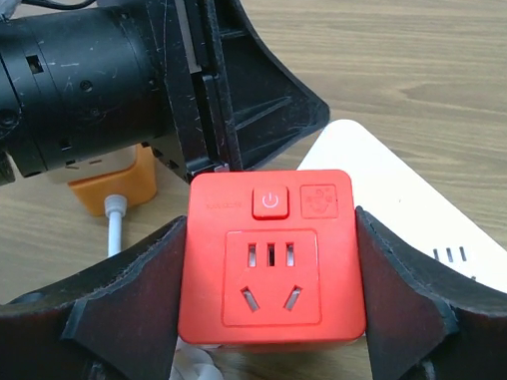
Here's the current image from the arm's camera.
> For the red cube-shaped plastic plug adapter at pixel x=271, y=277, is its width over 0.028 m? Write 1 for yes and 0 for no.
1
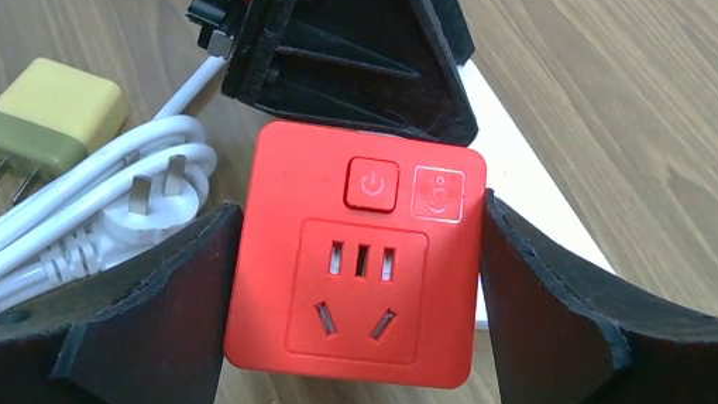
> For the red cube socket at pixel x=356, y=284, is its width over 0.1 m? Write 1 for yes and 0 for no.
0
